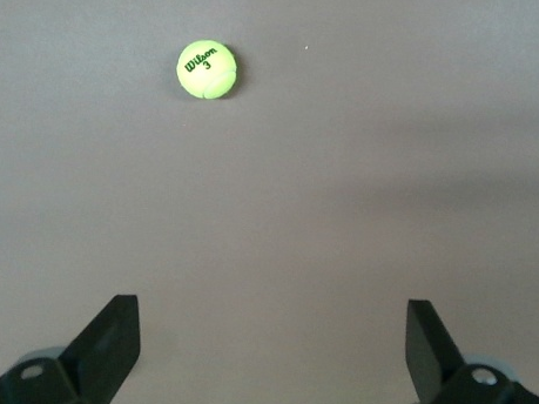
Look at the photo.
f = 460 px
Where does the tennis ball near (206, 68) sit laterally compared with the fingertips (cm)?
9.9 centimetres to the left
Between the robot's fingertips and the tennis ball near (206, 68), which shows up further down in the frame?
the robot's fingertips
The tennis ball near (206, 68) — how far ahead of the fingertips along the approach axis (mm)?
365 millimetres
